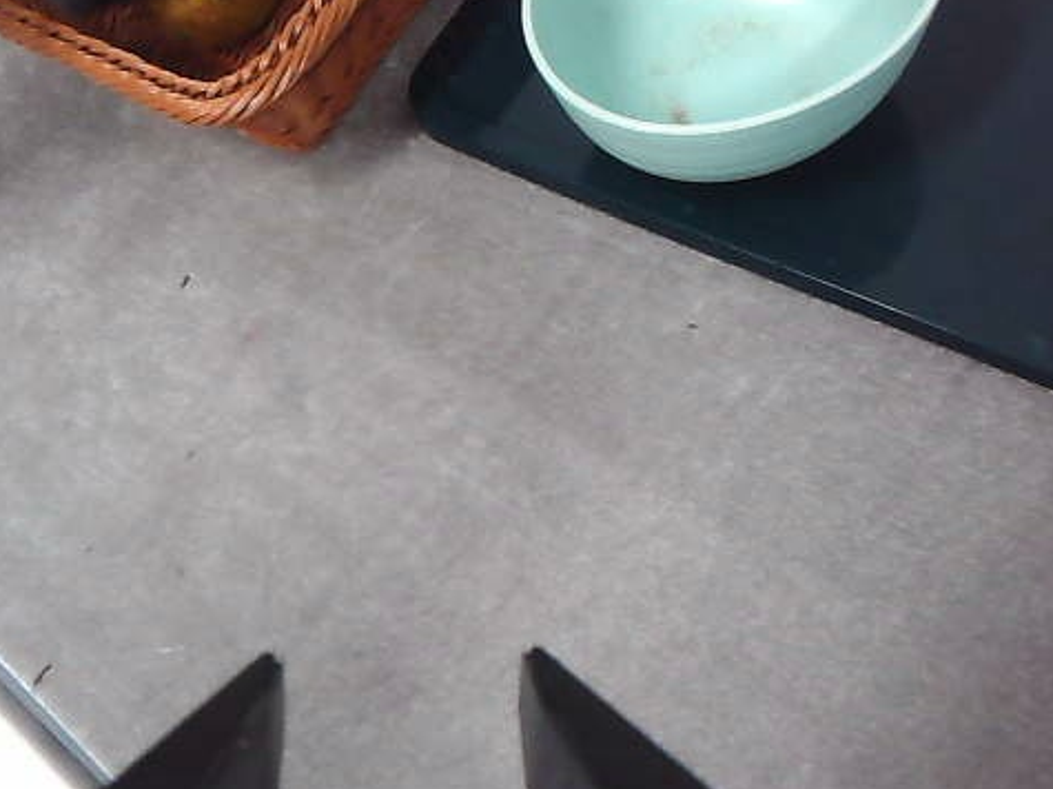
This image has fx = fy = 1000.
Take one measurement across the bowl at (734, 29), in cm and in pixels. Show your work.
True size ≈ 10.5 cm
Edges: (528, 49), (916, 49)
Size in pixels = 916 − 528 = 388 px
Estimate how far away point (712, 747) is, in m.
0.269
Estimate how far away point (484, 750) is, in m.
0.289
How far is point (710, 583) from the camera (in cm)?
28.5
